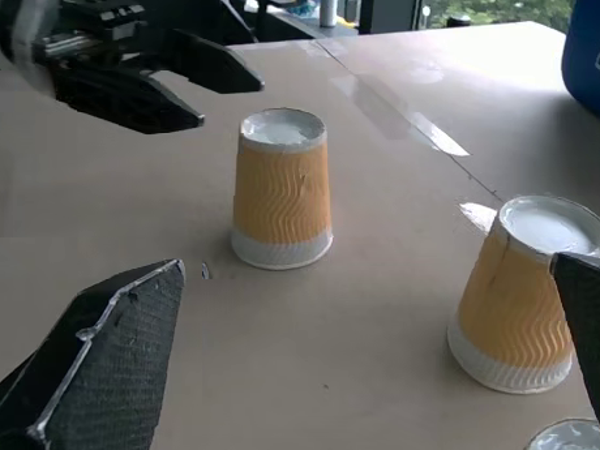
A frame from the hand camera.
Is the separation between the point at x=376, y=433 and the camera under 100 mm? No.
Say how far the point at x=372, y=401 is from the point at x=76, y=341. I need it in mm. 218
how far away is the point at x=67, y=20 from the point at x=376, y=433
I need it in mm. 284
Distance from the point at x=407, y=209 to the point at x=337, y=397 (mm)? 182
